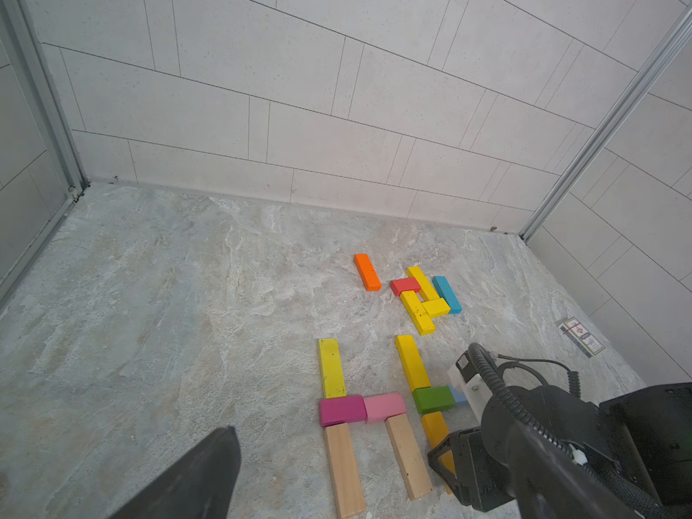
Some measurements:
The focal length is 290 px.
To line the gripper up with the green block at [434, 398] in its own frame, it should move 8.9 centimeters to the right and 26.4 centimeters down.
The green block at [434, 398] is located 36.9 centimeters from the end effector's fingertips.
